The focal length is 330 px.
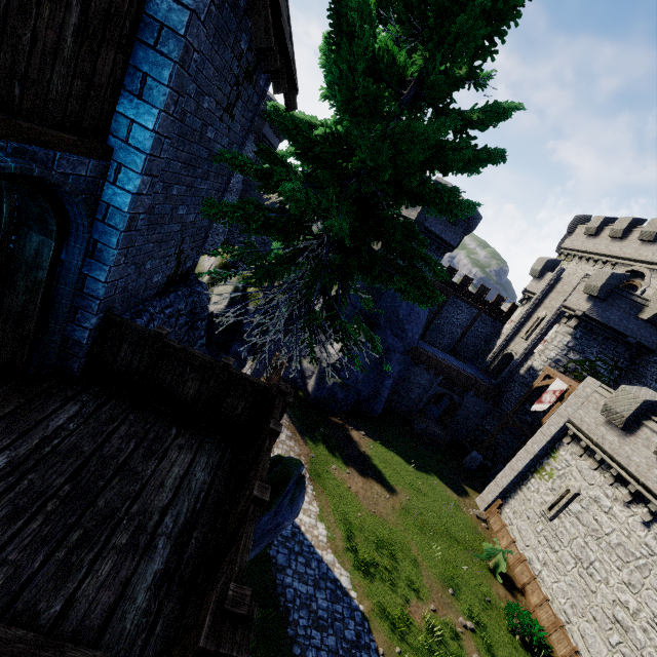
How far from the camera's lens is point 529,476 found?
66.1 ft

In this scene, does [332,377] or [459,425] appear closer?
[332,377]

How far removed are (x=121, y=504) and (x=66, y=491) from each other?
1.82 ft

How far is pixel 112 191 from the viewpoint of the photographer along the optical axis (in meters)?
3.85

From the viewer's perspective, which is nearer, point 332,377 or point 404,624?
point 404,624

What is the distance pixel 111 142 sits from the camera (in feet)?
12.1

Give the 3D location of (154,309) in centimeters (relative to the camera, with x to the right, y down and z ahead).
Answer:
(-386, -42, 728)

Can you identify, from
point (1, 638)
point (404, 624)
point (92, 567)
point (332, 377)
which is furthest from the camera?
point (332, 377)

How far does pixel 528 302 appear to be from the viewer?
30.4 meters

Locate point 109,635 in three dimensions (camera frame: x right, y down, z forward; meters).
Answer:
(-1.80, 2.53, 2.70)

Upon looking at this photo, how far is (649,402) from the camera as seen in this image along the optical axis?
15.6m

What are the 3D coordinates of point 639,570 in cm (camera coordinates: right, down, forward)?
(1303, 1015, 1379)

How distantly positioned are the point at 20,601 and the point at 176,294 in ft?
21.4

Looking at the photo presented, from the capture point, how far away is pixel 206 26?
363 centimetres

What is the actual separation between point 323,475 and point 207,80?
16916 mm

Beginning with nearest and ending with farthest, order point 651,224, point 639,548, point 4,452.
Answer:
point 4,452 < point 639,548 < point 651,224

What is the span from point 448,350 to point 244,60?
3200 centimetres

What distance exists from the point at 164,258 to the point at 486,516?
78.8ft

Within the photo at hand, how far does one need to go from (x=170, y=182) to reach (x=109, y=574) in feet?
17.7

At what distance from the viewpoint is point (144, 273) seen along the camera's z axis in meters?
6.27

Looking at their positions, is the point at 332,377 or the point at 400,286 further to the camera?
the point at 332,377

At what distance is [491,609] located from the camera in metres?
15.3

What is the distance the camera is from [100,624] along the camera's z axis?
8.97 feet
